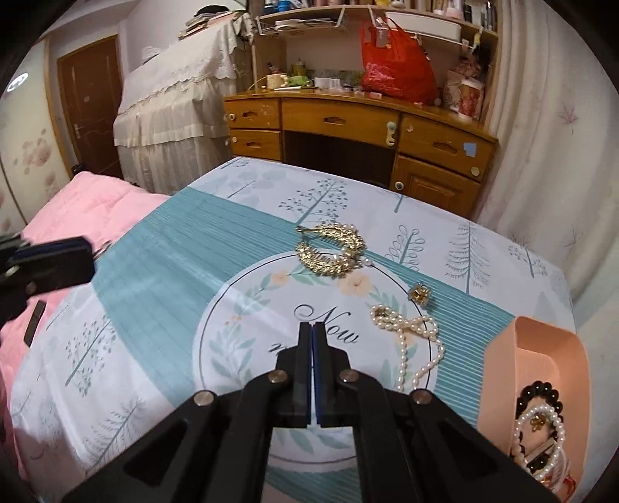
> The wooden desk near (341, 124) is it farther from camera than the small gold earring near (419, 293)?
yes
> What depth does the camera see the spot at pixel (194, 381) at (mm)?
Roughly 158 mm.
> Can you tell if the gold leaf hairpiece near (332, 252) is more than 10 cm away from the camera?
yes
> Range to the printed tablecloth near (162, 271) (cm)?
It's roughly 23.7 cm from the lens.
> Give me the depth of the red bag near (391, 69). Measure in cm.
I'd say 62.9 cm.
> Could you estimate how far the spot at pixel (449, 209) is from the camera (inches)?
About 30.8 in.
